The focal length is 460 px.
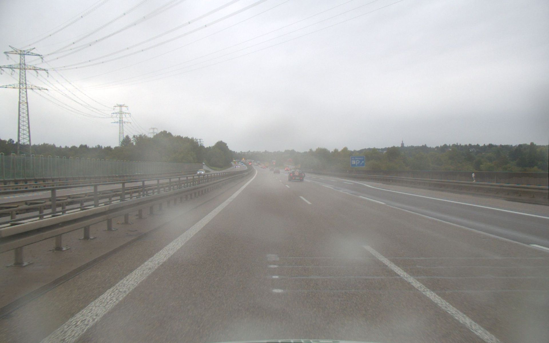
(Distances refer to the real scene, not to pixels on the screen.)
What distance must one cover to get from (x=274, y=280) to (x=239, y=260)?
1.62 m

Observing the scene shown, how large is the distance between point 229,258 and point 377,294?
10.4ft

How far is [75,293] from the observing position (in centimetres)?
573

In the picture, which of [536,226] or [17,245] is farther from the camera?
[536,226]

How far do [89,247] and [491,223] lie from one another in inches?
435

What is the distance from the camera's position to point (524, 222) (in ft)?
45.4

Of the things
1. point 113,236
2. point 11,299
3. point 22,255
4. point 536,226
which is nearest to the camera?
point 11,299

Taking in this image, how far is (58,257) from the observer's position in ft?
24.7

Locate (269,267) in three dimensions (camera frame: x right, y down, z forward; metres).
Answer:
(-0.15, 1.49, 7.34)

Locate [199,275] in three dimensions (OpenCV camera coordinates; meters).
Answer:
(-1.17, 1.49, 6.77)

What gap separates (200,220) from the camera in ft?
47.2

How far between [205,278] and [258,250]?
7.92 ft

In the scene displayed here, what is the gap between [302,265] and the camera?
7.59 metres

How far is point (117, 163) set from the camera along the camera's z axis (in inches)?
3107

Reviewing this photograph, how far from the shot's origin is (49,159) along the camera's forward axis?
179 feet

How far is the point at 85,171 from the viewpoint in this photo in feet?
212

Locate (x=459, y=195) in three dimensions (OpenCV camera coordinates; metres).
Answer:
(11.13, 1.59, 28.51)

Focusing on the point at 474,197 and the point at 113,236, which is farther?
the point at 474,197

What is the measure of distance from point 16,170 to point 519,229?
47.7m

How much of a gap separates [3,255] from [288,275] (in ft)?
12.4

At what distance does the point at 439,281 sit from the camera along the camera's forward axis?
6529 mm

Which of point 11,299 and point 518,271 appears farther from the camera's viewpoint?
point 518,271

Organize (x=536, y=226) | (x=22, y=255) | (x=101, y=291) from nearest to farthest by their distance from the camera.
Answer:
(x=101, y=291) → (x=22, y=255) → (x=536, y=226)
